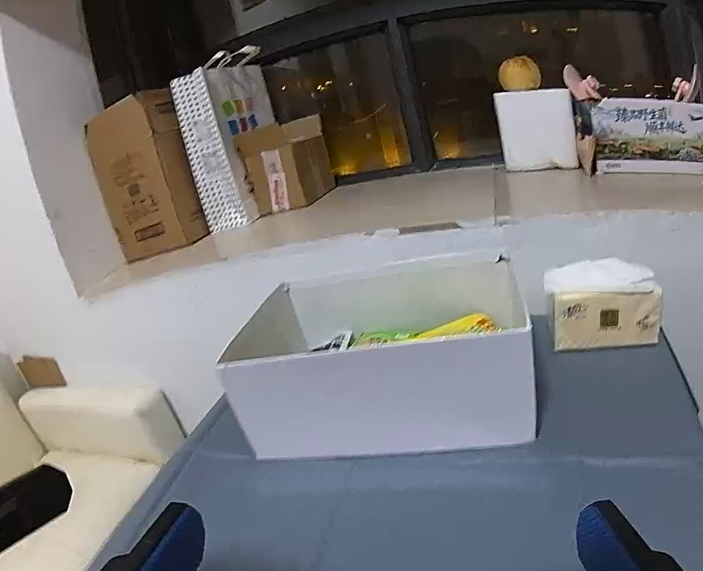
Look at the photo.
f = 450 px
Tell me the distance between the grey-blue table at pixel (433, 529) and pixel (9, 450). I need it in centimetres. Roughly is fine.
129
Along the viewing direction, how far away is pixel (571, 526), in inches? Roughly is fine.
11
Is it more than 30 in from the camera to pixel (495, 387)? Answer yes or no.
no
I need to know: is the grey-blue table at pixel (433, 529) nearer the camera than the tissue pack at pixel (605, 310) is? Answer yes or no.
yes
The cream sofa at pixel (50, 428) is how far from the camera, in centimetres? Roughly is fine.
106
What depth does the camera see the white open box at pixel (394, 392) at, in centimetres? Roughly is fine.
37
